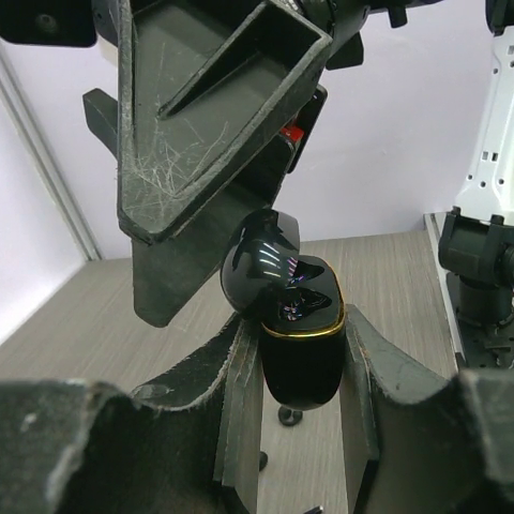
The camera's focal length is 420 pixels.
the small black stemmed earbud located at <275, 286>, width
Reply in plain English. 2.4 centimeters or so.
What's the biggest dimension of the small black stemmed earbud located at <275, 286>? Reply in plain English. I'd put the small black stemmed earbud located at <275, 286> at 5.5 centimeters.
